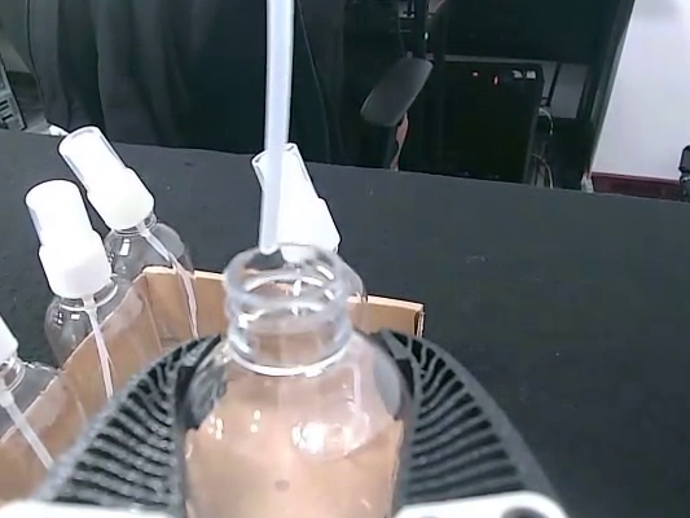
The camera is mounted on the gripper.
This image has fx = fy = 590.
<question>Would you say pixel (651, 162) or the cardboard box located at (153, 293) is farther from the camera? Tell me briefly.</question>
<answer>The more distant is pixel (651, 162).</answer>
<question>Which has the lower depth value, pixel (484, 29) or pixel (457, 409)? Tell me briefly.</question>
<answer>It's pixel (457, 409).</answer>
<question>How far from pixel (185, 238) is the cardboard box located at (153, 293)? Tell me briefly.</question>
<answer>Somewhere around 13.4 centimetres.</answer>
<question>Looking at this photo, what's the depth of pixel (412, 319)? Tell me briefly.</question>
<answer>26.9 centimetres from the camera.</answer>
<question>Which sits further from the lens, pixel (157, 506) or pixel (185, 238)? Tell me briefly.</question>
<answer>Farther: pixel (185, 238)</answer>
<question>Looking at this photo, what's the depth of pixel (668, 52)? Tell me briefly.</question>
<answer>Looks like 150.5 centimetres.</answer>
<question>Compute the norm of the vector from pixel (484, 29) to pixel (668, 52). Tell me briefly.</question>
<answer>Estimated: 46.9 centimetres.</answer>
